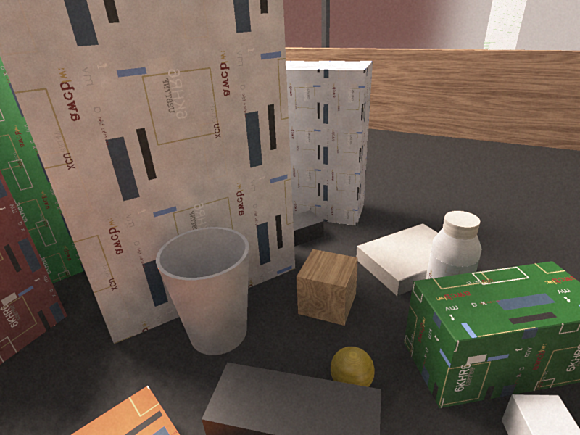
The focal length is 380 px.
Prompt: Next, the distance between pixel (351, 86) and the block at (307, 228).
(a) 9 centimetres
(b) 18 centimetres
Response: (b)

Prompt: Depth-wise, which is further back, the box at (399, 257) or the ball at (352, 367)?
(a) the box
(b) the ball
Response: (a)

Prompt: From where the camera stands, is pixel (91, 9) or the block at (307, 228) closer?
(a) pixel (91, 9)
(b) the block at (307, 228)
Response: (a)

Prompt: Which one is deeper in the image, pixel (18, 301) or pixel (351, 86)?
(a) pixel (18, 301)
(b) pixel (351, 86)
Response: (b)

